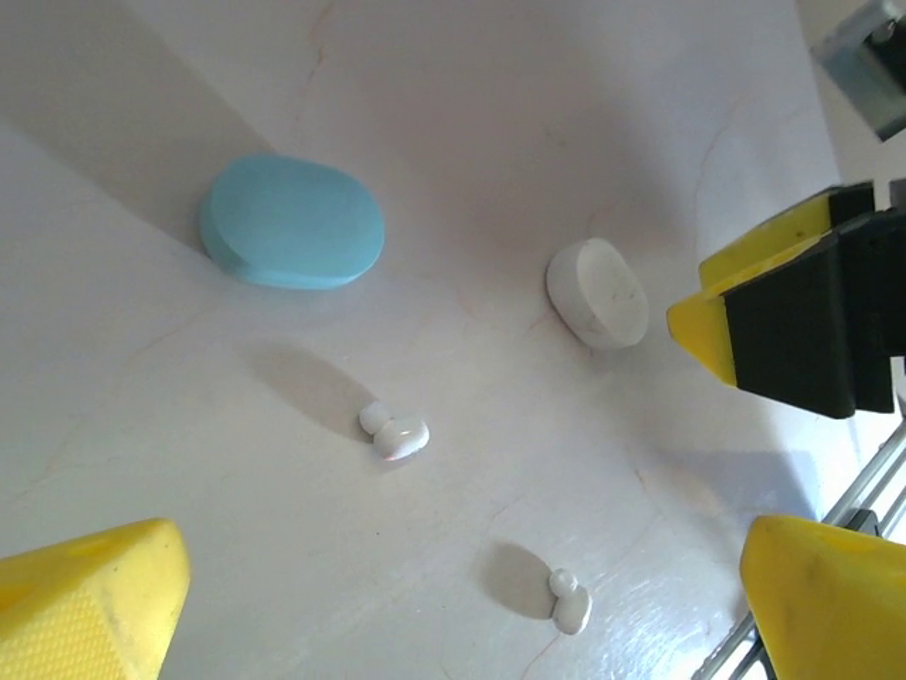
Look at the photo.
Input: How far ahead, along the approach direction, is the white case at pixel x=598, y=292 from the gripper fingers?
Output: Around 17.9 centimetres to go.
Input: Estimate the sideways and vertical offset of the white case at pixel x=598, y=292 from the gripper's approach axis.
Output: The sideways and vertical offset from the gripper's axis to the white case at pixel x=598, y=292 is 6.6 centimetres to the right and 2.2 centimetres down.
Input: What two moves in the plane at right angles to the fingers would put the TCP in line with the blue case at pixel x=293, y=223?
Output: The move is 5.3 centimetres to the left and 2.8 centimetres up.
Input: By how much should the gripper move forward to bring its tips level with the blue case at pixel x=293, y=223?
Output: I'd say 10.6 centimetres.
